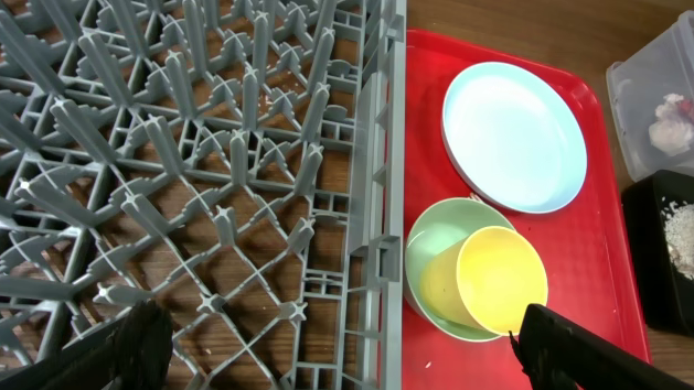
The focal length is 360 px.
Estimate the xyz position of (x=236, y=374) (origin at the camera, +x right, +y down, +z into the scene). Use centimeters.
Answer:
(-8.3, 13.6, 26.8)

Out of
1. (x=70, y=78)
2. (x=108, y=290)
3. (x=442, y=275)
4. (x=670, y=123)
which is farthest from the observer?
(x=670, y=123)

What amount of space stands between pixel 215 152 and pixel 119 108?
85 mm

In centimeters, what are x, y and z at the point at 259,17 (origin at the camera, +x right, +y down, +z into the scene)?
(-6.5, -13.4, 26.8)

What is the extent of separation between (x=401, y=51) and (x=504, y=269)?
19.5cm

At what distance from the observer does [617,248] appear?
397 mm

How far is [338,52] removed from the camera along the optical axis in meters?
0.387

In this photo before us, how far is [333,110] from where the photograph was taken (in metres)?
0.338

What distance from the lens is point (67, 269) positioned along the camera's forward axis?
0.828 feet

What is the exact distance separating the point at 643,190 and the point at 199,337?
19.28 inches

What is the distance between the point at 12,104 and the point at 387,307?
0.320 meters

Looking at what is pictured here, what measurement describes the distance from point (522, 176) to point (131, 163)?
38.6 cm

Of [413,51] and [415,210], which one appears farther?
[413,51]

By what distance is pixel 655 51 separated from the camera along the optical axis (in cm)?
43.4

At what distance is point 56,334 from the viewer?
0.790ft

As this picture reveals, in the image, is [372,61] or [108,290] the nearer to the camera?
[108,290]

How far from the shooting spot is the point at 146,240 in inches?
10.63

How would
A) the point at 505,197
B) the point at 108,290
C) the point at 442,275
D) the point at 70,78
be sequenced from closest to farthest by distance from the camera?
the point at 108,290 → the point at 442,275 → the point at 70,78 → the point at 505,197

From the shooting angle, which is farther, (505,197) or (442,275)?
(505,197)

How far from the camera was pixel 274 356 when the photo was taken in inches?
10.97

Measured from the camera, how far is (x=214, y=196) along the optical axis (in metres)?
0.291

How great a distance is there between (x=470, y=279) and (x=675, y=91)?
0.342 metres

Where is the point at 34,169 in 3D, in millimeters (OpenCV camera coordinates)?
(-239, -20, 270)
